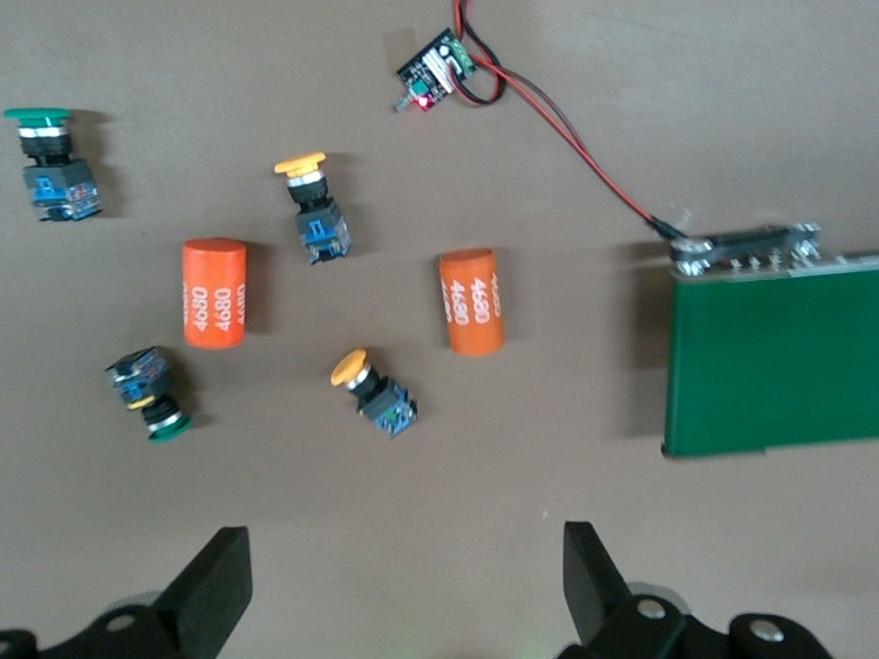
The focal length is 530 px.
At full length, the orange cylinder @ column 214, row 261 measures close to 3.4 in.
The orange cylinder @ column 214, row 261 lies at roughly 15.8 in from the camera.
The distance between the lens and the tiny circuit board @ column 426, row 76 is 15.3 in.
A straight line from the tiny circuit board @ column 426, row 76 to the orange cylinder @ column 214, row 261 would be 8.2 in long.
